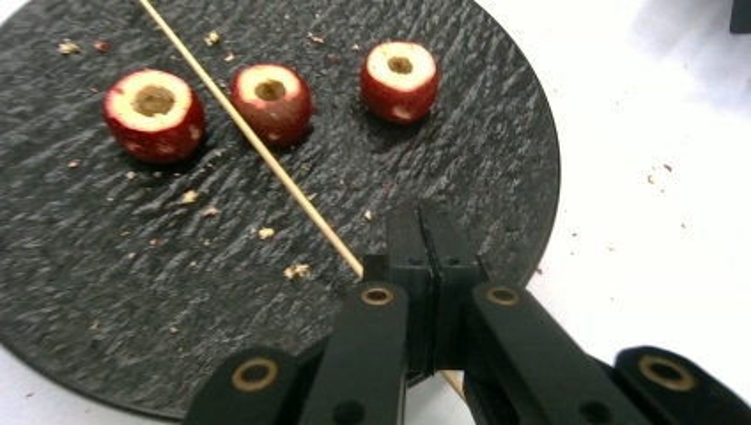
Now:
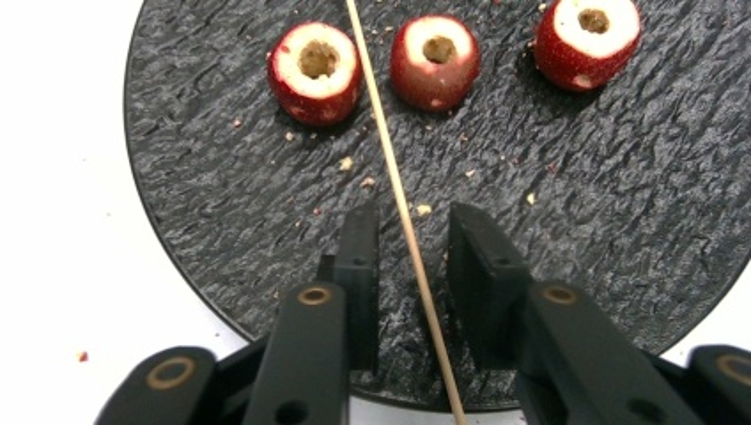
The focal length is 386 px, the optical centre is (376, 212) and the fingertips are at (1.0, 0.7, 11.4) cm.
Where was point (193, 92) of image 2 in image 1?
[24, 137]
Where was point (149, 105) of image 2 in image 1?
out of view
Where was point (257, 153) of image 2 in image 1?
[93, 192]
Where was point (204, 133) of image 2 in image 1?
[32, 175]
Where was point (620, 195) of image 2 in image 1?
[448, 204]
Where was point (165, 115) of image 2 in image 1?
out of view
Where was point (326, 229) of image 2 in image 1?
[164, 258]
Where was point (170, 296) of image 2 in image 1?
out of view
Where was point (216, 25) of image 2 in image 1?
[59, 79]
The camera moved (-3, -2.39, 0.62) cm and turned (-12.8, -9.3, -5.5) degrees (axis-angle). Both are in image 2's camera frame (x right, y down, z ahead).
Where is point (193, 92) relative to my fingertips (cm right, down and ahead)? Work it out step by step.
Same point in image 1: (24, 137)
Lens distortion: small
Without the rotation = (24, 137) rotated by (12.8, 9.3, 5.5) degrees = (116, 28)
Shift in x = 116 − 193 = -77 px
Pixels from centre = 116 − 376 = -260 px
Depth = (focal length × move right − pixels from centre × move ahead) ÷ shift = (386 × (-3) − (-260) × 0.62) ÷ (-77) = (-1158 − (-161.2)) ÷ (-77) = -996.8 ÷ (-77) = 12.9 cm
Right of the camera = (x − centre x) × depth ÷ focal length = (193 − 376) × 12.9 ÷ 386 = -6.1 cm
Down from the camera = (y − centre y) × depth ÷ focal length = (92 − 212) × 12.9 ÷ 386 = -4.0 cm
Offset = (right, down, depth) − fingertips = (-6.1, -4.0, 12.9) − (1.0, 0.7, 11.4) = (-7.1, -4.7, 1.5) cm
Would closing now pinch that exact spot? no
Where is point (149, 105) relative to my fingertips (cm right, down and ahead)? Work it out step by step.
Same point in image 1: out of view, so can't triangulate
Depth by eye ≈ 12.1 cm
Right of the camera = (x − centre x) × depth ÷ focal length = (149 − 376) × 12.1 ÷ 386 = -7.1 cm
Down from the camera = (y − centre y) × depth ÷ focal length = (105 − 212) × 12.1 ÷ 386 = -3.4 cm
Offset = (right, down, depth) − fingertips = (-7.1, -3.4, 12.1) − (1.0, 0.7, 11.4) = (-8.1, -4.1, 0.7) cm
Would closing now pinch that exact spot? no
